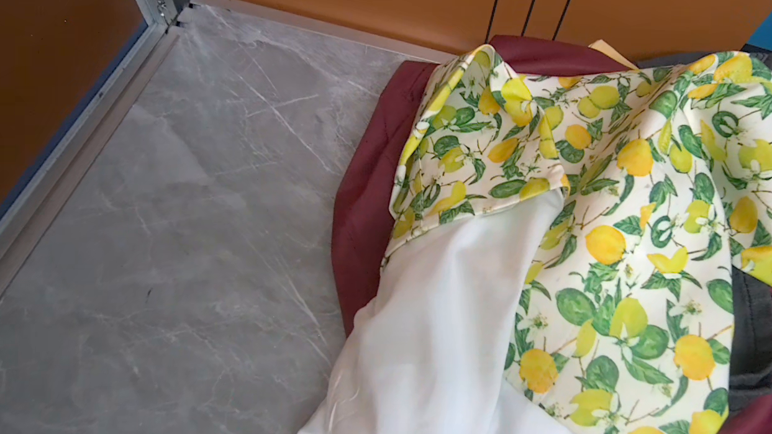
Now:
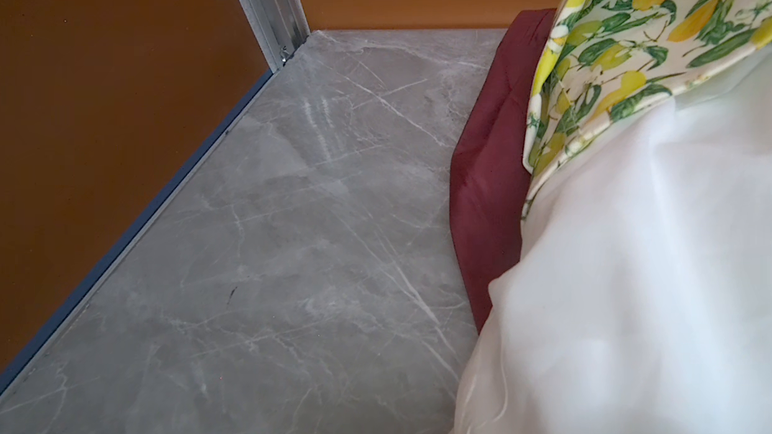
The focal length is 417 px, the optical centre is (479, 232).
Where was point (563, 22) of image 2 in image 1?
[426, 120]
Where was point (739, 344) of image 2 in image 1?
[478, 366]
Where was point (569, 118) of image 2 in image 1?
[419, 202]
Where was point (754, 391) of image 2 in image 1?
[480, 388]
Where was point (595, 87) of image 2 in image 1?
[437, 186]
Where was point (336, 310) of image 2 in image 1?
[241, 312]
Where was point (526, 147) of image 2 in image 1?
[392, 199]
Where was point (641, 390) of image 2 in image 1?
[429, 386]
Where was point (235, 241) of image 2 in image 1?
[144, 244]
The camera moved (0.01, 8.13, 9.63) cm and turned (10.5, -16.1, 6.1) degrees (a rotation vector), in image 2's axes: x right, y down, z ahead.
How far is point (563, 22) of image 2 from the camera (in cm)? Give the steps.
Same point in image 1: (426, 120)
Lens distortion: small, but non-square pixels can throw off triangulation
Depth by eye ≈ 21.5 cm
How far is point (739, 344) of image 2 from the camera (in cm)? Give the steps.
Same point in image 1: (478, 366)
Lens distortion: small, but non-square pixels can throw off triangulation
Depth by eye ≈ 11.9 cm
